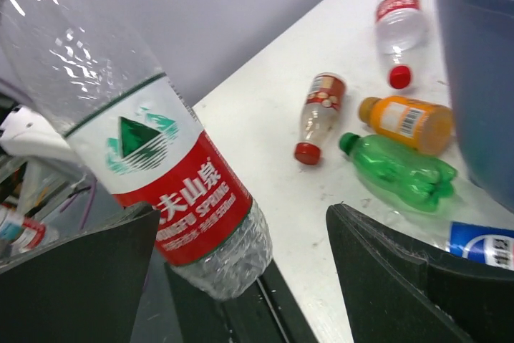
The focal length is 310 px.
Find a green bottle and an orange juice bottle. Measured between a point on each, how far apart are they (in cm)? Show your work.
Green bottle: pixel (411, 174), depth ≈ 34.0 cm
Orange juice bottle: pixel (413, 121), depth ≈ 36.5 cm
Offset in the image plane ≈ 6.4 cm
Depth offset = 36.5 - 34.0 = 2.5 cm
Total distance = √(offset in the image plane² + depth offset²) = √(6.4² + 2.5²) = 6.9 cm
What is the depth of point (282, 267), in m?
0.422
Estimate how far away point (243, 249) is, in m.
0.175
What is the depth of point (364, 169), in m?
0.397
